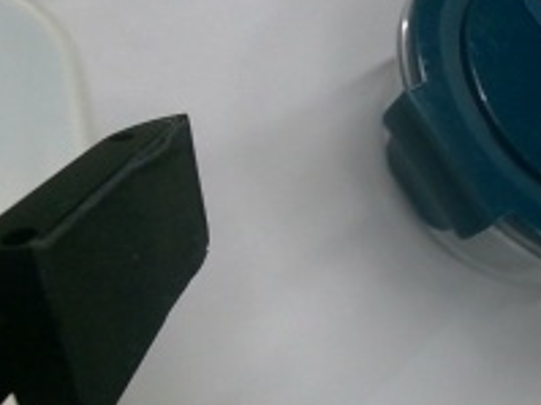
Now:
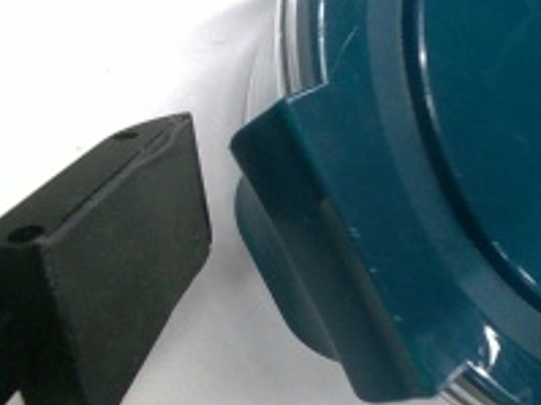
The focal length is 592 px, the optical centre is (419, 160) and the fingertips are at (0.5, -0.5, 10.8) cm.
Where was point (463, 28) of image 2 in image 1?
[496, 54]
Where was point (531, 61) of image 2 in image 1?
[540, 67]
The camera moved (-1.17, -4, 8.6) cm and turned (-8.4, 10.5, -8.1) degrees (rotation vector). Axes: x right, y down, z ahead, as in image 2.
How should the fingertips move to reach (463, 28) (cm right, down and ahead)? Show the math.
In image 1: (496, 54)
Lens distortion: small
With the camera's turn undone = (496, 54) rotated by (8.4, -10.5, 8.1) degrees = (409, -32)
Disparity in y = -32 - 28 = -60 px
Pixels from centre = -32 - 160 = -192 px
Depth = (focal length * move down - pixels from centre * move ahead) / disparity = (592 * (-4) - (-192) * 8.6) / (-60) = (-2368 - (-1651.2)) / (-60) = -716.8 / (-60) = 11.9 cm
Right of the camera = (x - centre x) * depth / focal length = (463 - 419) * 11.9 / 592 = 0.9 cm
Down from the camera = (y - centre y) * depth / focal length = (28 - 160) * 11.9 / 592 = -2.7 cm
Offset = (right, down, depth) - fingertips = (0.9, -2.7, 11.9) - (0.5, -0.5, 10.8) = (0.4, -2.2, 1.1) cm
Is that point where the fingertips would close? no
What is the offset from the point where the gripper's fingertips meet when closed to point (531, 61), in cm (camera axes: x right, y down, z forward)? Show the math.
In image 1: (540, 67)
Lens distortion: small
With the camera's turn undone = (540, 67) rotated by (8.4, -10.5, 8.1) degrees = (450, -11)
Disparity in x = 450 - 531 = -81 px
Pixels from centre = 450 - 419 = 31 px
Depth = (focal length * move right - pixels from centre * move ahead) / disparity = (592 * (-1.17) - 31 * 8.6) / (-81) = (-692.64 - 266.6) / (-81) = -959.24 / (-81) = 11.8 cm
Right of the camera = (x - centre x) * depth / focal length = (531 - 419) * 11.8 / 592 = 2.2 cm
Down from the camera = (y - centre y) * depth / focal length = (61 - 160) * 11.8 / 592 = -2.0 cm
Offset = (right, down, depth) - fingertips = (2.2, -2.0, 11.8) - (0.5, -0.5, 10.8) = (1.7, -1.5, 1.0) cm
Is that point where the fingertips would close? no
